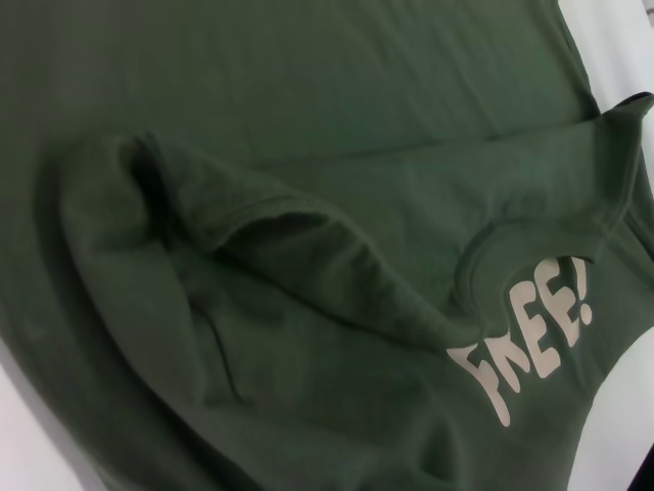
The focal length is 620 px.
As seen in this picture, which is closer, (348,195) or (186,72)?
(186,72)

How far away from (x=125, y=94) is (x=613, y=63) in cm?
54.5

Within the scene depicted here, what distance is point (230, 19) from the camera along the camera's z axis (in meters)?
0.247

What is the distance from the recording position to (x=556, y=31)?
487 millimetres

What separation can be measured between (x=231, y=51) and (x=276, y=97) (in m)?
0.025

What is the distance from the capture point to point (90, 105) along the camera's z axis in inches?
7.76

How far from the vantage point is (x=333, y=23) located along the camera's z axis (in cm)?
29.5

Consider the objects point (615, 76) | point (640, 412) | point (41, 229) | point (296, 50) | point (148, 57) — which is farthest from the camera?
point (615, 76)

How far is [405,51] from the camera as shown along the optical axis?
0.332m

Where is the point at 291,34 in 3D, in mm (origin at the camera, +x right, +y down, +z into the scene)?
(-12, -94, 272)

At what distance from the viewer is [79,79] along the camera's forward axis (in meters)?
0.196

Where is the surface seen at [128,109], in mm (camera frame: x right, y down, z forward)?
(-63, -46, 206)

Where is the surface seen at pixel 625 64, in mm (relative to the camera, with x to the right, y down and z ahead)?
(309, -187, 637)

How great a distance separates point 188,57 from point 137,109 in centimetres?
3.3

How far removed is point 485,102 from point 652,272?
0.238m

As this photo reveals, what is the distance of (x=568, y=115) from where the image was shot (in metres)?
0.474

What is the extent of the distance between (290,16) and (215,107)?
0.069m

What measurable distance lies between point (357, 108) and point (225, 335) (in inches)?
5.26

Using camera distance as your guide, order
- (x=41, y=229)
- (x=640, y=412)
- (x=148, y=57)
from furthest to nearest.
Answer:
(x=640, y=412) → (x=148, y=57) → (x=41, y=229)

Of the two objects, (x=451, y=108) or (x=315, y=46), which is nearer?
(x=315, y=46)

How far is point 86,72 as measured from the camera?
0.198 m

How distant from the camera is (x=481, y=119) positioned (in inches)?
14.71
